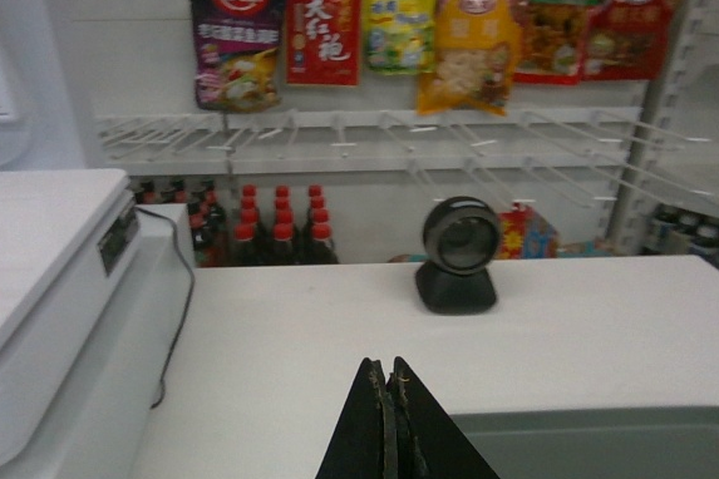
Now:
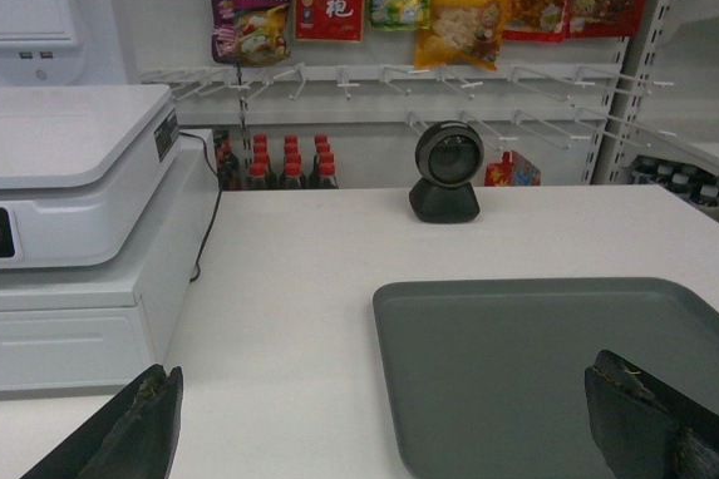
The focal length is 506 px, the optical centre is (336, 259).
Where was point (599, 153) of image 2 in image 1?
[616, 202]
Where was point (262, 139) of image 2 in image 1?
[251, 192]
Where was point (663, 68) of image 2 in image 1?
[685, 111]
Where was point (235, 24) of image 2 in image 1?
[220, 69]
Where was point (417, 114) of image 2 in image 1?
[419, 162]
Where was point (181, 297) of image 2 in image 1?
[135, 444]
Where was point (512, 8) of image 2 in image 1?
[523, 49]
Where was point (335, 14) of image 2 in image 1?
[329, 57]
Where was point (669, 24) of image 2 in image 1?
[693, 65]
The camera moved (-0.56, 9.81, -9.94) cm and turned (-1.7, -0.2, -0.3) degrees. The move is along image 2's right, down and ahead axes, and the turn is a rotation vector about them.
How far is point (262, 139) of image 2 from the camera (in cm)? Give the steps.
In image 1: (251, 192)
Lens distortion: small
Corrected for the turn = (251, 192) rotated by (1.7, 0.2, 0.3) degrees = (253, 176)
Disparity in y = 176 − 139 = 37 px
Pixels from centre = 176 − 259 = -83 px
Depth = (focal length × move down − pixels from centre × move ahead) / disparity = (506 × 9.81 − (-83) × (-9.94)) / 37 = (4963.86 − 825.02) / 37 = 4138.84 / 37 = 111.9 cm
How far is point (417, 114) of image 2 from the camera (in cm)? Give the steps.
In image 1: (419, 162)
Lens distortion: small
Corrected for the turn = (419, 162) rotated by (1.7, 0.2, 0.3) degrees = (422, 147)
Disparity in y = 147 − 114 = 33 px
Pixels from centre = 147 − 259 = -112 px
Depth = (focal length × move down − pixels from centre × move ahead) / disparity = (506 × 9.81 − (-112) × (-9.94)) / 33 = (4963.86 − 1113.28) / 33 = 3850.58 / 33 = 116.7 cm
